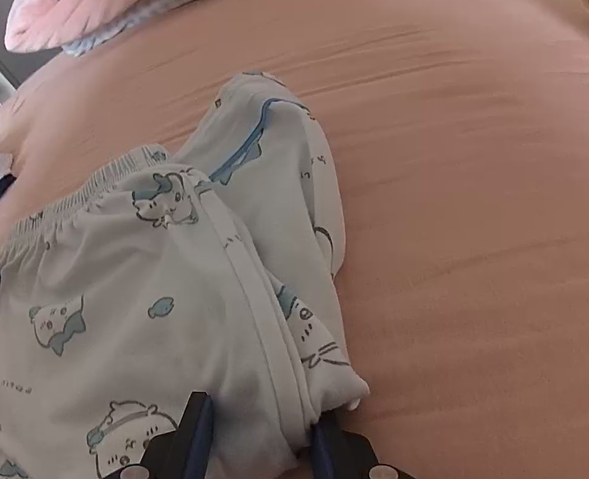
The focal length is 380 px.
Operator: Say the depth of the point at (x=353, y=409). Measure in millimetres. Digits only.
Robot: 118
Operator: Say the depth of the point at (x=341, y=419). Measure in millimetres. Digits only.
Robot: 118
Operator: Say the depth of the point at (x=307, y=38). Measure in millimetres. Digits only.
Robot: 318
